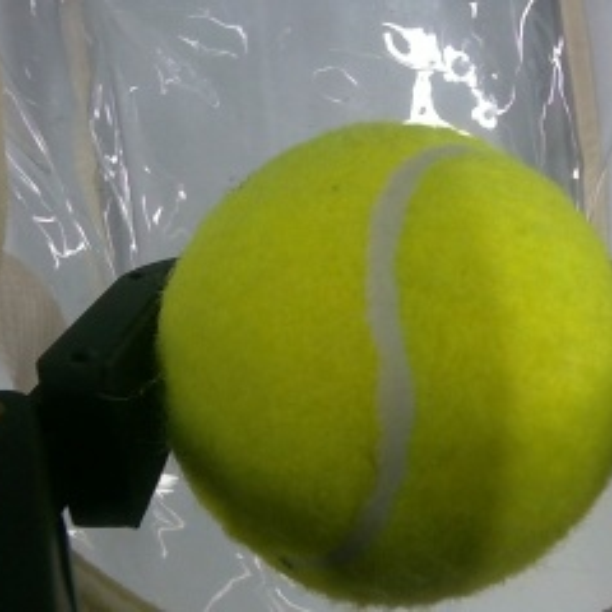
Q: So how far away from us is the yellow-green tennis ball seen at (x=396, y=345) in this picture? (Unit: centimetres) Number only.
A: 6.2
Q: I'm curious how wide the yellow-green tennis ball seen at (x=396, y=345) is. (Unit: centimetres) Number only.
A: 6.3
